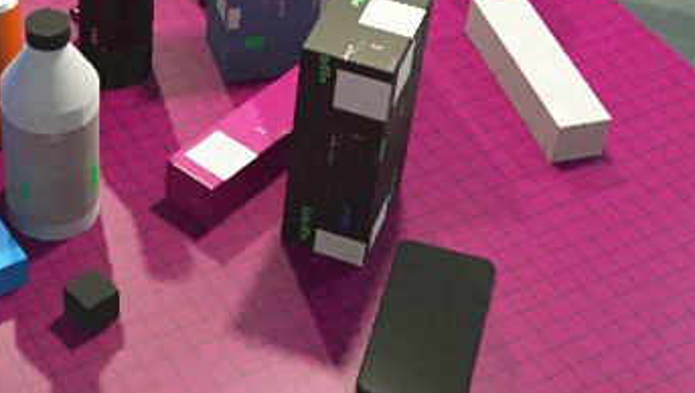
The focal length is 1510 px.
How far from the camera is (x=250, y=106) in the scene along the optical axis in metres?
1.146

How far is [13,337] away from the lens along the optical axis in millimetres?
1011

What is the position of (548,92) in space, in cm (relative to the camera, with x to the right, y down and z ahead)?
(15.7, -8.2, 119.8)

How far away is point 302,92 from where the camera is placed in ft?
3.290

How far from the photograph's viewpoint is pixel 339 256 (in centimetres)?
109.3

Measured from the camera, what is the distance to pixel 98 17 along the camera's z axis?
3.792 ft

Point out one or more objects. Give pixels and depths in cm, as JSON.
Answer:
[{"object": "bottle", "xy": [51, 132], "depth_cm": 100.7}]

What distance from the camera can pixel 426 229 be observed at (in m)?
1.128

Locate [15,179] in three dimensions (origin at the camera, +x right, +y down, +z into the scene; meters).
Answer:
(-0.233, -0.012, 1.047)

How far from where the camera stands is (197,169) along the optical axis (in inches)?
42.89

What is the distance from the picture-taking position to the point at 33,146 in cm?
101.5
